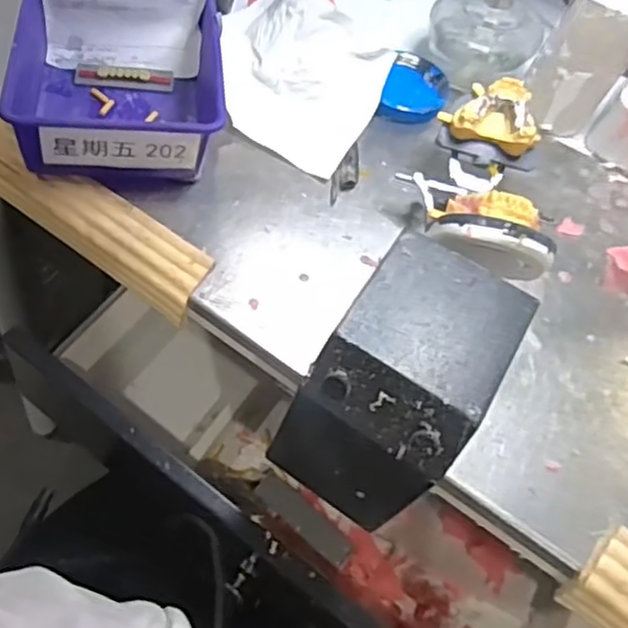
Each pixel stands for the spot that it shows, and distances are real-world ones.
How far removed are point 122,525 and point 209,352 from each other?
0.17m

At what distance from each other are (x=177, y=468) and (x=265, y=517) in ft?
0.34

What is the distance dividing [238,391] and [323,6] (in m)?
0.34

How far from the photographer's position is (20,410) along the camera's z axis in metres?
1.21

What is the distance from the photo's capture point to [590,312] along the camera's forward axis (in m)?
0.52

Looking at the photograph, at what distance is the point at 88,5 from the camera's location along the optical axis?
0.51m

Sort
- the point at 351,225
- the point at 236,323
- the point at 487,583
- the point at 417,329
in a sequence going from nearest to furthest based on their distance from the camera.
the point at 417,329
the point at 236,323
the point at 351,225
the point at 487,583

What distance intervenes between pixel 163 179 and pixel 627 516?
0.36m

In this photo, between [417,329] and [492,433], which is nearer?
[417,329]

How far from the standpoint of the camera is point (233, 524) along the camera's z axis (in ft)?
1.55

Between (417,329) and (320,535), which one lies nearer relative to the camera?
(417,329)

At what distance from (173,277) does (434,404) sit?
0.623 ft

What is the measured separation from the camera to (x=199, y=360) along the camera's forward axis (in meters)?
0.61

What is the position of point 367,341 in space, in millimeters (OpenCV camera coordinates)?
(24, 13, 364)

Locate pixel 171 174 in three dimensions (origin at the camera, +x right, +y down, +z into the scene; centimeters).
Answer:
(-11.1, -10.8, 49.2)

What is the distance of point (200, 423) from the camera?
58.3 cm

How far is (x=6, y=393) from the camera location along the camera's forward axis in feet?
3.91

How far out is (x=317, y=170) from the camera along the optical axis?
1.722 feet

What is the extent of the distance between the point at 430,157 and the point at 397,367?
26.3 cm

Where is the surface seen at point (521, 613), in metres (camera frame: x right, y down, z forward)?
(0.146, 0.221, 0.573)

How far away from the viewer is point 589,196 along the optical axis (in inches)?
22.67

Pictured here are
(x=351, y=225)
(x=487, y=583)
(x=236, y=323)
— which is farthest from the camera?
(x=487, y=583)

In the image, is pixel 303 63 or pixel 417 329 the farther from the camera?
pixel 303 63
